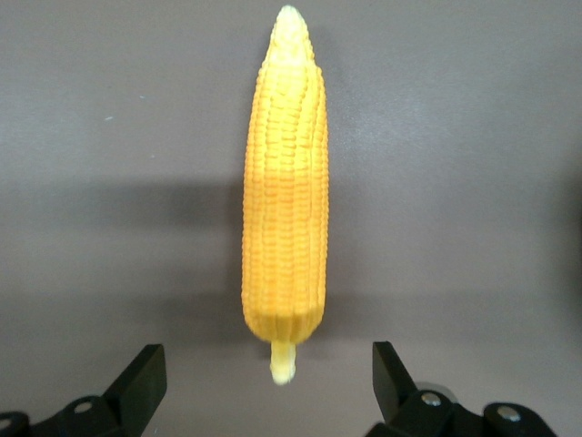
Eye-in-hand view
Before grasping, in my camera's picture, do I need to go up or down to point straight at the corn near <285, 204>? up
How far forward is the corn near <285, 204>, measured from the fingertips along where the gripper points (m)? 0.024
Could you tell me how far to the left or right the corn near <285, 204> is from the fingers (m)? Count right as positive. +0.007
